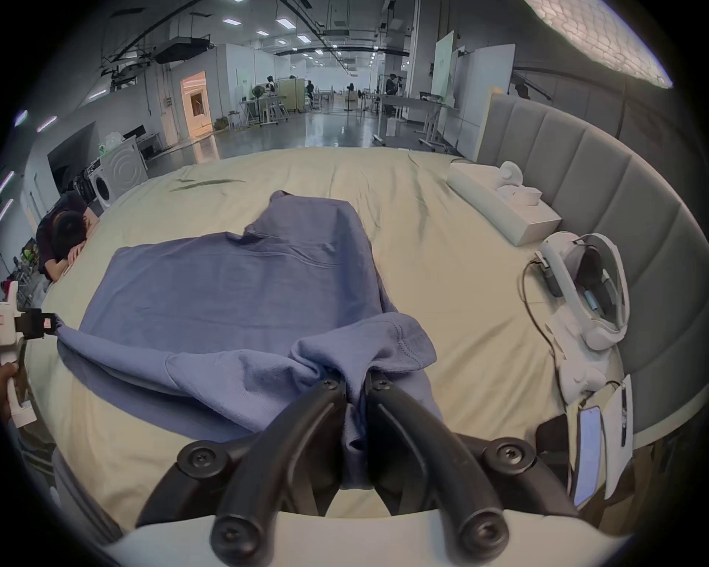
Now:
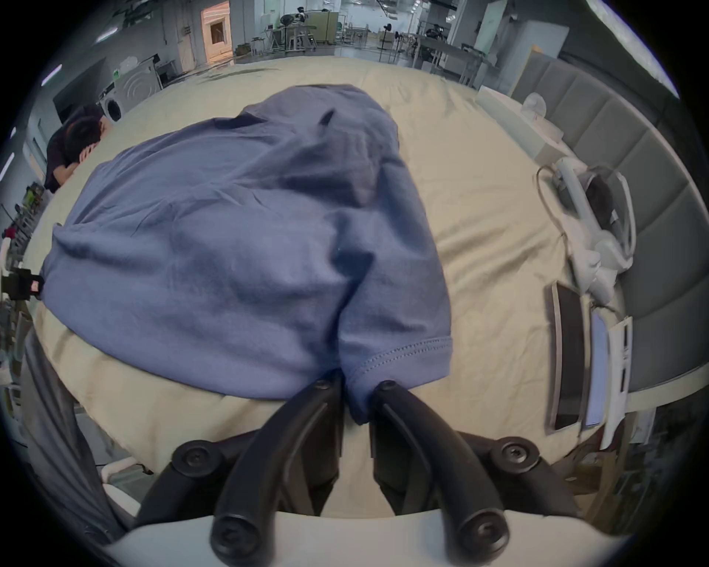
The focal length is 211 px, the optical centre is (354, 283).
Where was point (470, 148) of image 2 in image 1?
[450, 286]
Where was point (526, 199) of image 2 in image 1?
[511, 332]
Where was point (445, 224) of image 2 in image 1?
hidden
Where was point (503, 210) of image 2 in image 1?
[484, 374]
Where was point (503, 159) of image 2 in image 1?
[486, 278]
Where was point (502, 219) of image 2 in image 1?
[482, 388]
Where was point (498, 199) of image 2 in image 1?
[480, 361]
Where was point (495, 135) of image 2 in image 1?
[474, 234]
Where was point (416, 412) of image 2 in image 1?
on the gripper
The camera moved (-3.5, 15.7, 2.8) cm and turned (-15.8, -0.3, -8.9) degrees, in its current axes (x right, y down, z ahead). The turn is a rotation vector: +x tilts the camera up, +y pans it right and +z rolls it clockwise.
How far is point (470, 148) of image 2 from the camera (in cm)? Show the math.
In image 1: (450, 286)
Lens distortion: too large to triangulate
Estimated depth ≈ 24.8 cm
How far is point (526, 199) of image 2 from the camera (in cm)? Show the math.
In image 1: (511, 332)
Lens distortion: too large to triangulate
Estimated depth ≈ 22.3 cm
